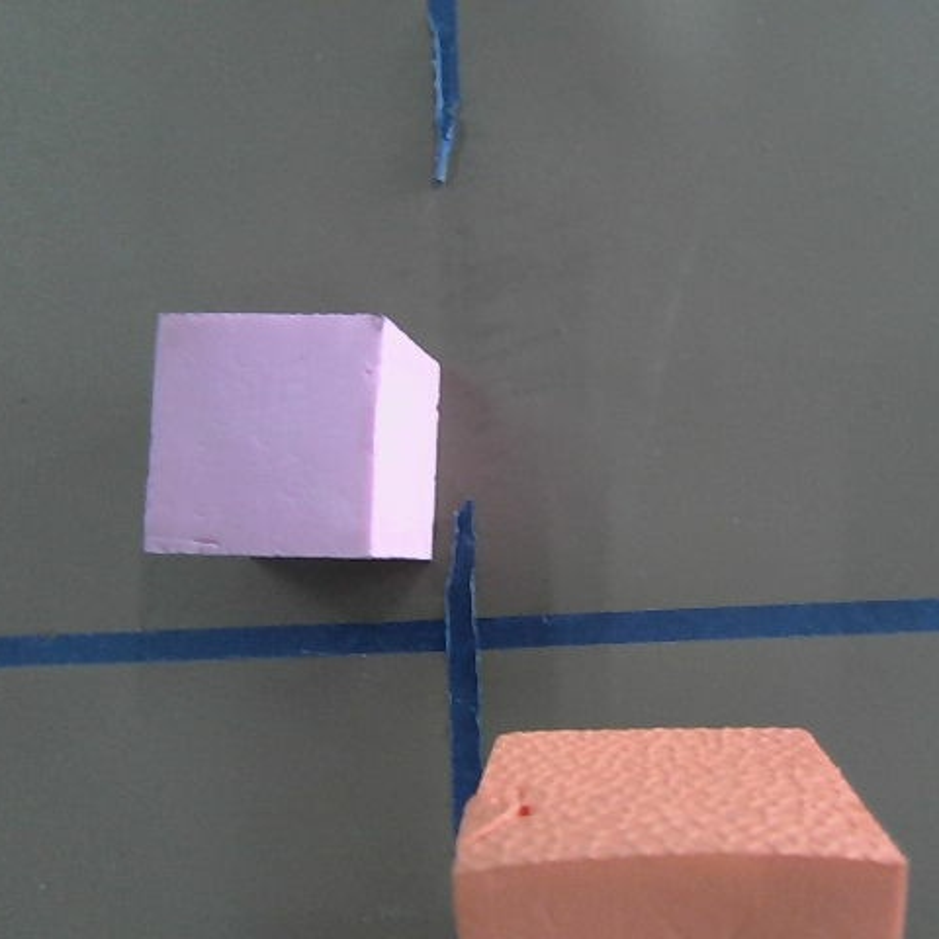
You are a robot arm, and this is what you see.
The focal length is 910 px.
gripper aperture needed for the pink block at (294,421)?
7.9cm
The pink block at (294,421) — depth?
23.2cm
